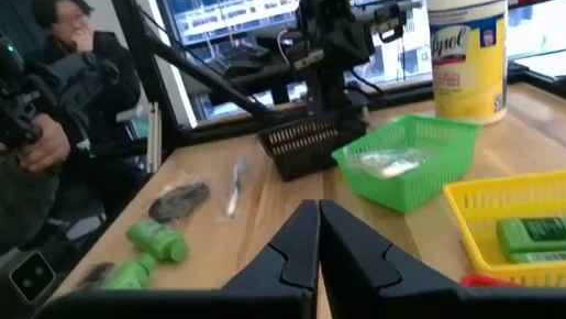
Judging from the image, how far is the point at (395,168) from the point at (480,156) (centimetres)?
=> Approximately 18.0 cm.
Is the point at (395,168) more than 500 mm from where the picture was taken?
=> No.
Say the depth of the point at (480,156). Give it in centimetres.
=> Around 46.2 cm.
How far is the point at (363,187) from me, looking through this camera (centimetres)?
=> The depth is 42.4 cm.
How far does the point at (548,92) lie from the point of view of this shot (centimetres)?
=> Close to 59.7 cm.
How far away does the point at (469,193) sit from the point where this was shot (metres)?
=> Estimated at 0.318 m.
